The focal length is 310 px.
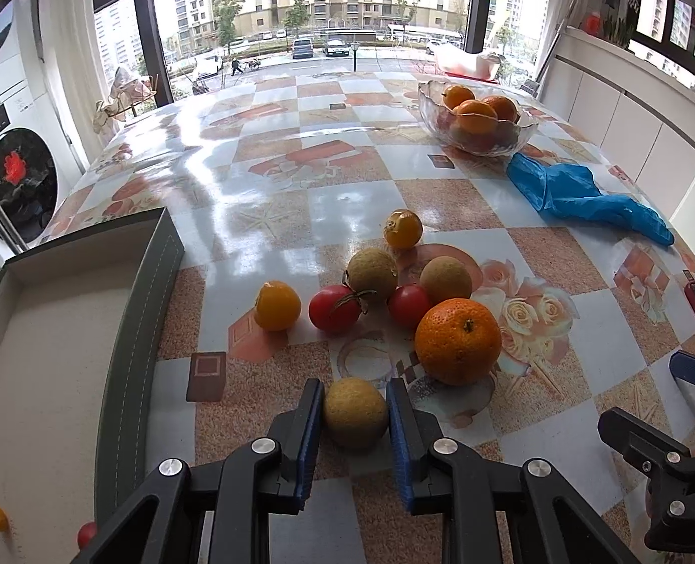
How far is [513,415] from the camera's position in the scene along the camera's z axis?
0.381ft

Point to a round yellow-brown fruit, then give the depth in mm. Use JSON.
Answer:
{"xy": [355, 413], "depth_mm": 99}

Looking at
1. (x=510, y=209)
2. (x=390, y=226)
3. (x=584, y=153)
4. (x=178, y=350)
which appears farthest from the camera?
(x=584, y=153)

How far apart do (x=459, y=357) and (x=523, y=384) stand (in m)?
0.049

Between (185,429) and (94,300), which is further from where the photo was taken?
(94,300)

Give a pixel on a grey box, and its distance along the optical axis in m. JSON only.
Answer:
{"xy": [136, 326], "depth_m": 0.119}

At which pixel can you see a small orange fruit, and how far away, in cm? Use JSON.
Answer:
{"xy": [401, 227], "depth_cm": 16.7}

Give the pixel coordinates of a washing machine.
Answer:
[17,180]

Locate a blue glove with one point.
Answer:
(577,196)

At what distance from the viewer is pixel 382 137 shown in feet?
0.922

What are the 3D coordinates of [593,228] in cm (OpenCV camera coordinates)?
(21.1, -5.2, 20.4)

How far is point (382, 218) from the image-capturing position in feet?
0.652

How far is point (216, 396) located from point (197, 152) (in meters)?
0.267

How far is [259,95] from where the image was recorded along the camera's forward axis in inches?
15.73

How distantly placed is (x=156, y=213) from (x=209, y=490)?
0.532ft

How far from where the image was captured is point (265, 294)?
136mm

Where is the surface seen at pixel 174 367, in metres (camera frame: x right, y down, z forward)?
(-0.087, 0.041, 0.133)

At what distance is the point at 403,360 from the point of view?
13.6 centimetres

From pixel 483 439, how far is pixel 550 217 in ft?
0.612

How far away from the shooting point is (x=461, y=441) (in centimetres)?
11.1

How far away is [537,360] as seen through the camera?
0.438 feet

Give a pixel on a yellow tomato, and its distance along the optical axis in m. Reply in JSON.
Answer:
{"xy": [276, 306], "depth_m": 0.135}

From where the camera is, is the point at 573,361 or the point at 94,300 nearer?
the point at 573,361
